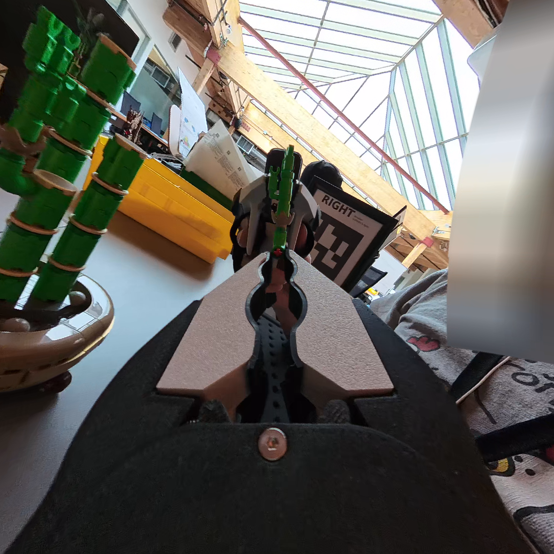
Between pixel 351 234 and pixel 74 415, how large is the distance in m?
0.597

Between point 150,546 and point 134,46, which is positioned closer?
point 150,546

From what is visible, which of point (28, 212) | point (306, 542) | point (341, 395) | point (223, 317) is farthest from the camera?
point (28, 212)

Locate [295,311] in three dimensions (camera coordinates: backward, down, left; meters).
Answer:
(-0.106, 0.015, -0.008)

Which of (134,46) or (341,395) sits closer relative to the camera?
(341,395)

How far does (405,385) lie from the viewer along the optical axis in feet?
0.212

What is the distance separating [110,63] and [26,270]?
108 mm

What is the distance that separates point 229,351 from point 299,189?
0.423ft

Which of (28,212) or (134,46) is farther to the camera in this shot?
(134,46)

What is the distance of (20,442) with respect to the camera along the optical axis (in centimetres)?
12.8

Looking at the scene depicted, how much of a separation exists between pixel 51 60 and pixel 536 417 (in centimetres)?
31.6

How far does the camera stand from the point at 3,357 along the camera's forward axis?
0.108m

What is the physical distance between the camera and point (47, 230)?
11.9 cm

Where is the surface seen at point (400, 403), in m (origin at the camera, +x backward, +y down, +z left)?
(-0.061, 0.032, -0.031)

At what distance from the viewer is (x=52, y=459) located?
13.0 cm

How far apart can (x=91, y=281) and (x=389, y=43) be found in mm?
7085

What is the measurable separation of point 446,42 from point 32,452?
655.1cm

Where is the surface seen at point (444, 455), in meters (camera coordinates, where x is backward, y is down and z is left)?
(-0.051, 0.038, -0.036)

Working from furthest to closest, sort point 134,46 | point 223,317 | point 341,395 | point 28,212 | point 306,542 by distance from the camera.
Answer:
1. point 134,46
2. point 28,212
3. point 223,317
4. point 341,395
5. point 306,542

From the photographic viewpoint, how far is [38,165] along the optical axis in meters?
0.121

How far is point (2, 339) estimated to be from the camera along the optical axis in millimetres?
111

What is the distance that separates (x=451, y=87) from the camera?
4.554m

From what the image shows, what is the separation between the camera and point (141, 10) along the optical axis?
4.763 metres
